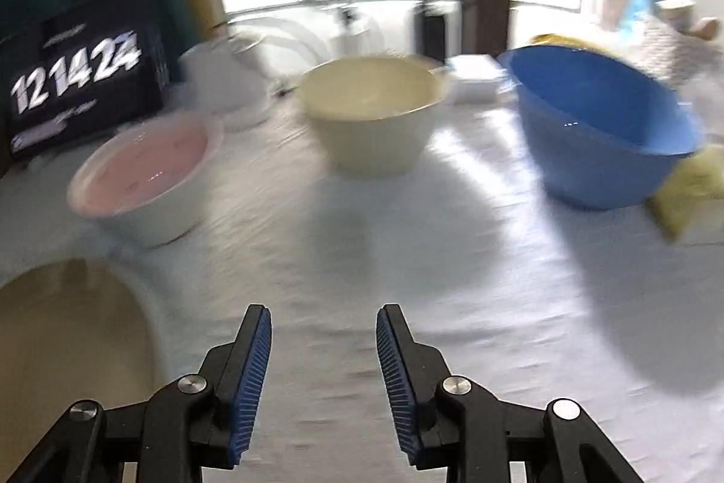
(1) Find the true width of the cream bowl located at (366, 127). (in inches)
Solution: 3.3 in.
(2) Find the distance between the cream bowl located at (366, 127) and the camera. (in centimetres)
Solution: 23.0 cm.
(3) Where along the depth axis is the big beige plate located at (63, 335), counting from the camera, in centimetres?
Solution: 19.4 cm.
